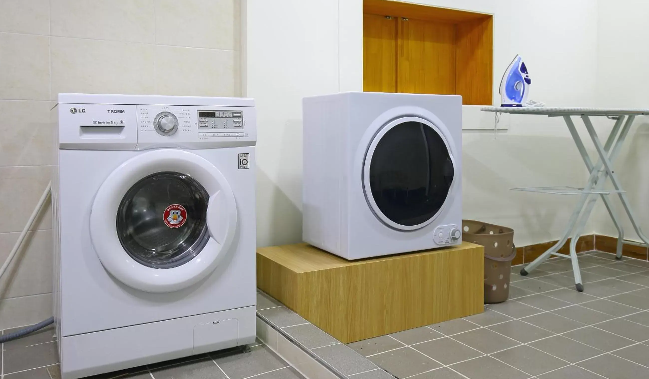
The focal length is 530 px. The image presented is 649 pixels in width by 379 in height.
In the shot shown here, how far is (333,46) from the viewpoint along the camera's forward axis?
2685 millimetres

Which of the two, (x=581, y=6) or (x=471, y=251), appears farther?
(x=581, y=6)

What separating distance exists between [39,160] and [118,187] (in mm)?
780

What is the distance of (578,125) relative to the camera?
11.9 feet

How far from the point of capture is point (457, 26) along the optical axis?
11.3ft

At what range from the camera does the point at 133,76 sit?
232cm

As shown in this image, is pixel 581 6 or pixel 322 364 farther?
pixel 581 6

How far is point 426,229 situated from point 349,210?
0.40 meters

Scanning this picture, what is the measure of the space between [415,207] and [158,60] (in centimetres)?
131

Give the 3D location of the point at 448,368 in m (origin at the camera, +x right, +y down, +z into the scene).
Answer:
(0.42, 0.61, 1.84)

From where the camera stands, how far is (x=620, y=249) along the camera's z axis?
3.46 meters

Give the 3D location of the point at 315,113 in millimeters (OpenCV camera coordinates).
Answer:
(-41, -326, 2293)

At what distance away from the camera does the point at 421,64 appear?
3316 millimetres

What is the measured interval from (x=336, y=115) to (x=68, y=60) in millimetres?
1142

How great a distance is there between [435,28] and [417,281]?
183 centimetres

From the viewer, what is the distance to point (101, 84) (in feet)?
7.42

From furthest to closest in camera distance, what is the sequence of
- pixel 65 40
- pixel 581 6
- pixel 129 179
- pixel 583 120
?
pixel 581 6 > pixel 583 120 > pixel 65 40 > pixel 129 179

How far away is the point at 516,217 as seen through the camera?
336 centimetres

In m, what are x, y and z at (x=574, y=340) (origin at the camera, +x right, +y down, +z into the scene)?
(0.97, 0.59, 2.09)

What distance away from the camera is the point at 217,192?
179cm

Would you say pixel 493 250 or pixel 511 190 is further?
pixel 511 190

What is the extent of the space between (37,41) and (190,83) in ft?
2.11

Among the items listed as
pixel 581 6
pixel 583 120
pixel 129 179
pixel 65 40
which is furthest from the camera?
pixel 581 6
